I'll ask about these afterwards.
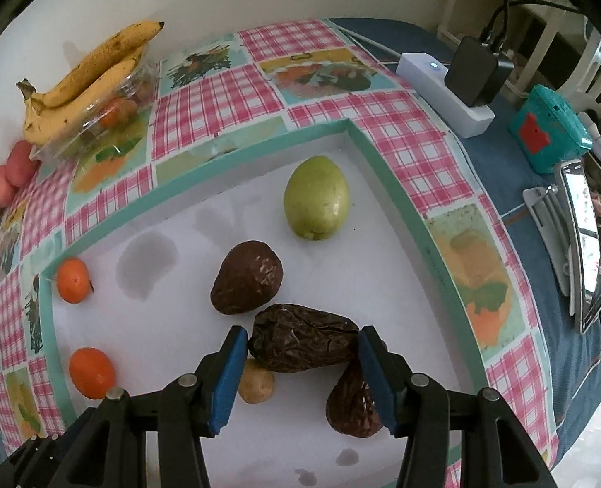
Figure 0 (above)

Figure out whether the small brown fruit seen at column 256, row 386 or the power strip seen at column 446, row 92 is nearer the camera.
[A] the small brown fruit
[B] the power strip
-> [A]
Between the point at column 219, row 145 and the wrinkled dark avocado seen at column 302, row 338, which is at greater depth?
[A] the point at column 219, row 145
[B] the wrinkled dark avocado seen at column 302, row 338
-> [A]
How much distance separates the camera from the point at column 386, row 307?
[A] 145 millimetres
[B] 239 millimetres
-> [A]
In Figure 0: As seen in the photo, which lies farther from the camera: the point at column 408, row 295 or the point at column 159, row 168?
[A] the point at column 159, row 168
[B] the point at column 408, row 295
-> [A]
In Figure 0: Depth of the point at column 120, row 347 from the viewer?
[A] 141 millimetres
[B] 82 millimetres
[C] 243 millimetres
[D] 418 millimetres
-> [A]
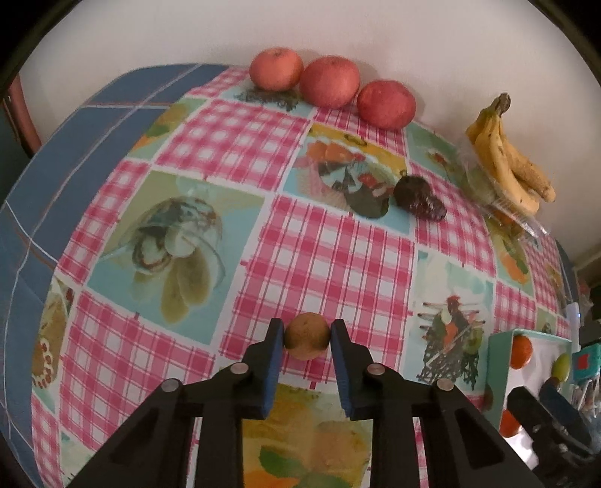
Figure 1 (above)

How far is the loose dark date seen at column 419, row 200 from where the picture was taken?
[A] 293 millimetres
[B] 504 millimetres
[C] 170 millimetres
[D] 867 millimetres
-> [C]
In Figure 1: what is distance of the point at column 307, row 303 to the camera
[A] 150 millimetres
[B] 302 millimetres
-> [A]
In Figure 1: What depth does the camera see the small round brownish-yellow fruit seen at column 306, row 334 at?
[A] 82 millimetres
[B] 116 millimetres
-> [B]
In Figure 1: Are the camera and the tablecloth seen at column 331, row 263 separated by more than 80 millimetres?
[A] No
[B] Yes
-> [B]
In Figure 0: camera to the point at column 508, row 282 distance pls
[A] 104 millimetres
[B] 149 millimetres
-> [B]
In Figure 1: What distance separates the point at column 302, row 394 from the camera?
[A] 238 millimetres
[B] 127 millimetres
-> [B]
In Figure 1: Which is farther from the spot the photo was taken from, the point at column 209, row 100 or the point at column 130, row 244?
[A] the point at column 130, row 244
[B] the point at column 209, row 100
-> [B]
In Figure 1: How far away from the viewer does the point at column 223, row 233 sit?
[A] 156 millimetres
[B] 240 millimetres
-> [A]
